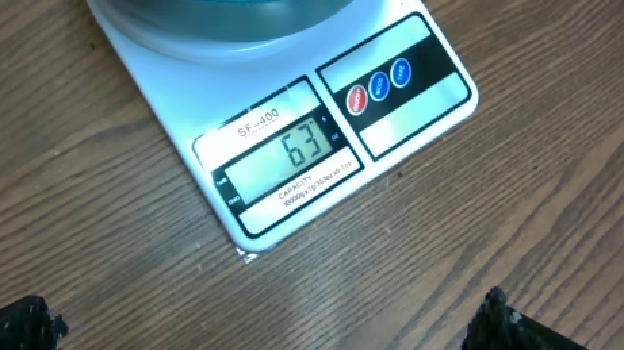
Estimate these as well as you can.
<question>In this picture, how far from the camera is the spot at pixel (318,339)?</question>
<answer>8.6 in</answer>
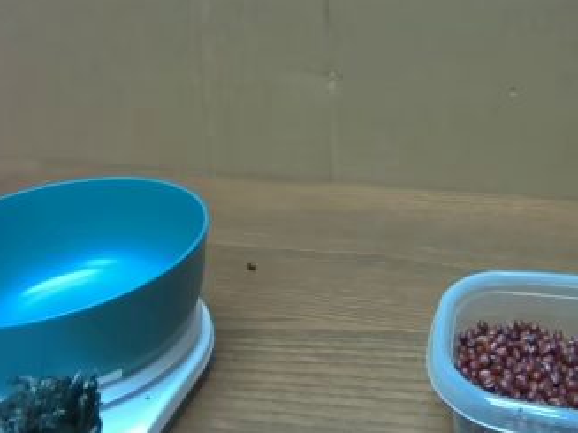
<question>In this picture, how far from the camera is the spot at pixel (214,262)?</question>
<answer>20.3 in</answer>
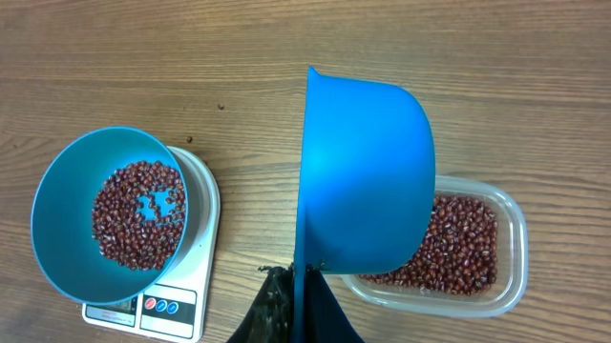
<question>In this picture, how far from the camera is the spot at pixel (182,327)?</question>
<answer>13.6 in</answer>
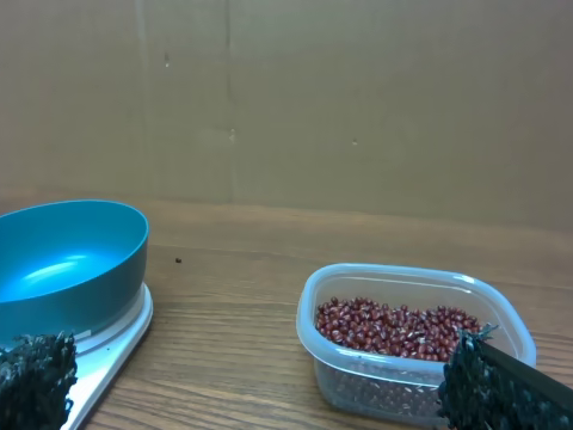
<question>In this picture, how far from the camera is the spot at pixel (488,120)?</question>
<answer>21.5 in</answer>
